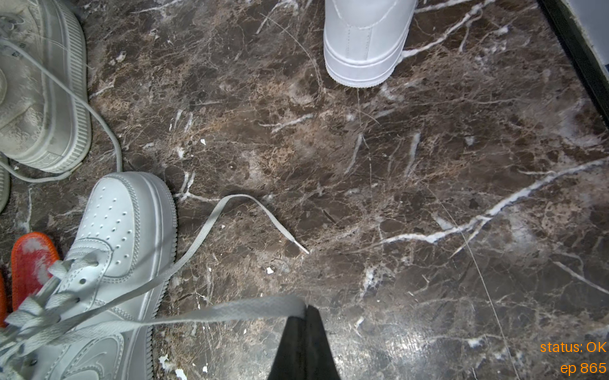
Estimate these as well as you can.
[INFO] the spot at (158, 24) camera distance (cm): 28.7
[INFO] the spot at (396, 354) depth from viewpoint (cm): 18.9
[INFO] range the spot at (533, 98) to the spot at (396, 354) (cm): 24.8
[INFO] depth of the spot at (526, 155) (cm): 19.6
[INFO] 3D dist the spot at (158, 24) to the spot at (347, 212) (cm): 33.5
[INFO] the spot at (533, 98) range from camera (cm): 20.1
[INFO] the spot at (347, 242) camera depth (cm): 21.0
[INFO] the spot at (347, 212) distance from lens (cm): 21.4
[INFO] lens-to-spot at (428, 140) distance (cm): 21.1
